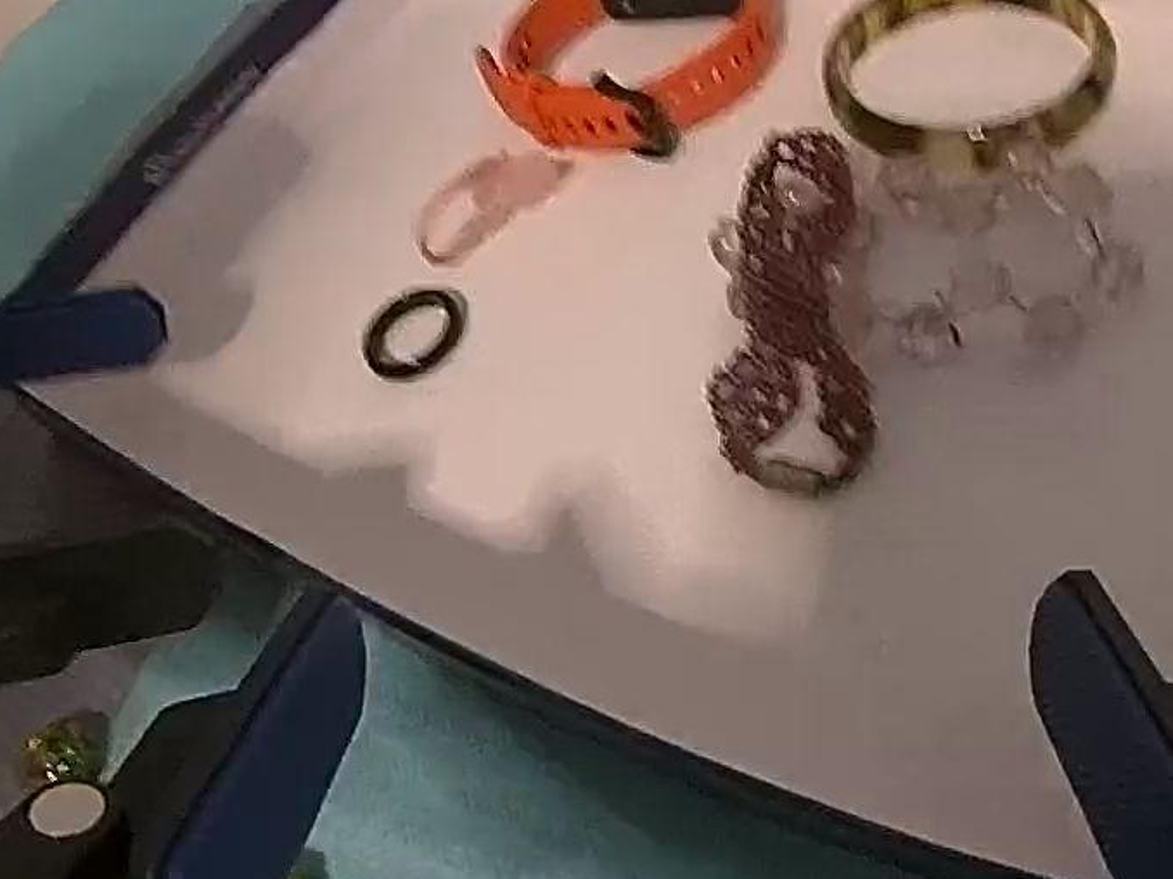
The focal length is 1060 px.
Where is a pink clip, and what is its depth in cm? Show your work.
Location: (495, 186)
Endpoints: (419, 245), (549, 152)
Size in pixels = sqrt((549 - 419)^2 + (245 - 152)^2) = 160 px
Actual size: about 3.6 cm
Depth = focal length * actual size / size in pixels = 1060 * 3.6 / 160 = 23.9 cm
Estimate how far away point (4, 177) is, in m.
0.364
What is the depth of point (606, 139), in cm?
23.0
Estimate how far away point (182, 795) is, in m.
0.073
